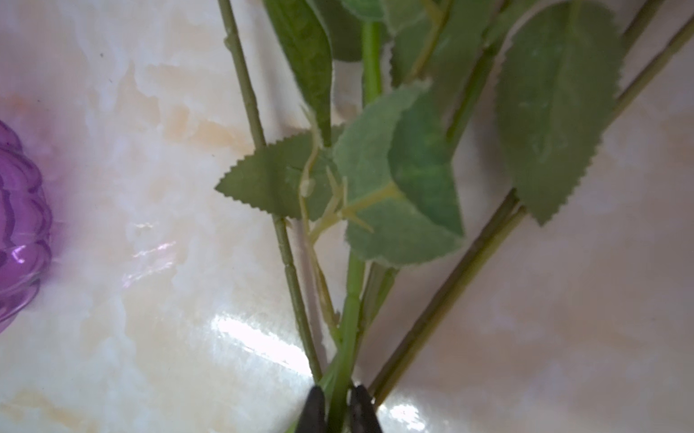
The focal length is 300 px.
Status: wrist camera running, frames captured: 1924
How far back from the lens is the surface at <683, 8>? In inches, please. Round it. around 4 in
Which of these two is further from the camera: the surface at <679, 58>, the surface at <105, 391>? the surface at <105, 391>
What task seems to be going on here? The gripper seems to be picking up or handling a green plant stem.
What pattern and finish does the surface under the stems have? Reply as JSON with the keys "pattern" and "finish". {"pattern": "marbled", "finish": "glossy"}
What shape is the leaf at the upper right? It is a broad oval with a pointed tip and toothed edges.
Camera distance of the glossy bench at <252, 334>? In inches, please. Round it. around 5 in
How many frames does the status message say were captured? 1924 frames
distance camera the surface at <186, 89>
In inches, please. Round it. around 4 in
